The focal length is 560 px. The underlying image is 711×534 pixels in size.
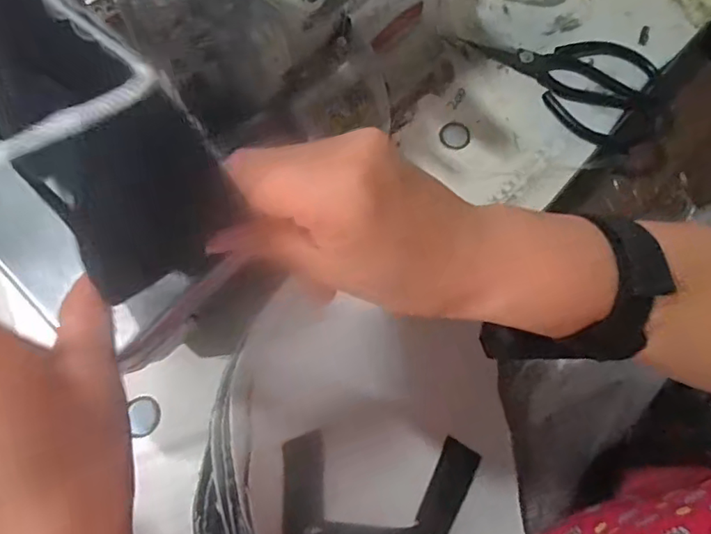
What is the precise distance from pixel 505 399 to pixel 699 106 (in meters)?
0.33

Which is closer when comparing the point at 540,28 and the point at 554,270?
the point at 554,270

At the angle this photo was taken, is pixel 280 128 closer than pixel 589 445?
Yes

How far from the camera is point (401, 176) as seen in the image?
0.728 ft

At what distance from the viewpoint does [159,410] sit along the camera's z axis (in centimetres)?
40.0

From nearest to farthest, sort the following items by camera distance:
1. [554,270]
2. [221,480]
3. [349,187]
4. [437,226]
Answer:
[349,187], [437,226], [554,270], [221,480]

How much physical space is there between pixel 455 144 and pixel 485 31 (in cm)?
12.0

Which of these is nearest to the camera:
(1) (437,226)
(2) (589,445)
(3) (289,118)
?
(1) (437,226)

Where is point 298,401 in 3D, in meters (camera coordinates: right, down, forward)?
(-0.031, 0.077, 0.345)

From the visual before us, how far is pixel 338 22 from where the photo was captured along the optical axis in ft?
1.06

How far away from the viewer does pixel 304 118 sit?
34.2 cm

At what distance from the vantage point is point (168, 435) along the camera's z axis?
1.306 feet

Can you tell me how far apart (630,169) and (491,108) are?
14.2cm

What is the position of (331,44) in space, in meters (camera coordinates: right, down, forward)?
(-0.014, -0.137, 0.330)

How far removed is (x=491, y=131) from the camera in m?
0.44

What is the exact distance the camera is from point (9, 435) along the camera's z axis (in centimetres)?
19.4

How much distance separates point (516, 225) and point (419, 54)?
0.23 m

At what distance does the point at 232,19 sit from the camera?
0.869 ft

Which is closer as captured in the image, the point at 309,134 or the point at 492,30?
the point at 309,134

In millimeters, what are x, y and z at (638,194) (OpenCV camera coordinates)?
(251, -64, 464)

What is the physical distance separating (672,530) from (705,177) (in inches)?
14.36

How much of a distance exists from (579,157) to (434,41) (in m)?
0.15

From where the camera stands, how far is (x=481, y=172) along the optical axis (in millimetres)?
433
